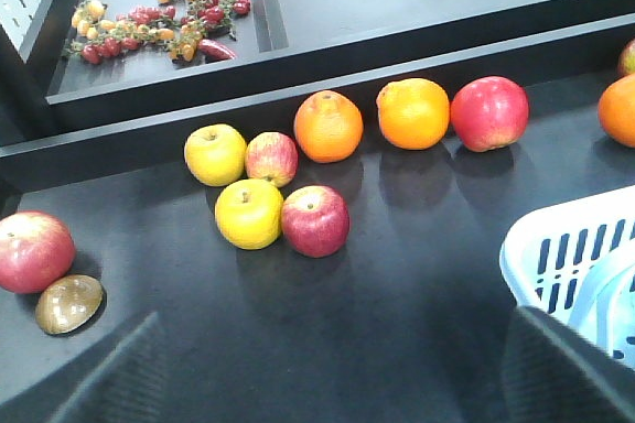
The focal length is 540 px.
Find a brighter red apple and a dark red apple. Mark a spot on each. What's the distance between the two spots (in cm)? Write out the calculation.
Brighter red apple: at (313, 213), depth ≈ 58.8 cm
Dark red apple: at (490, 108), depth ≈ 65.2 cm
Difference across the image ≈ 24.2 cm
Depth difference = 65.2 - 58.8 = 6.4 cm
Distance = √(difference across the image² + depth difference²) = √(24.2² + 6.4²) = 25.0 cm
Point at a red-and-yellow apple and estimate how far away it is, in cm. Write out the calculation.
Pixel: (272, 154)
Edge pixels: (247, 149), (297, 165)
Size in the image = √((297 - 247)² + (165 - 149)²) = 52 px
True size ≈ 6.5 cm
Distance = focal length × true size / size in the image = 540 × 6.5 / 52 = 67.5 cm
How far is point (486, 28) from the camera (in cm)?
83.5
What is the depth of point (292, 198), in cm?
60.9
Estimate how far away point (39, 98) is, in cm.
76.9
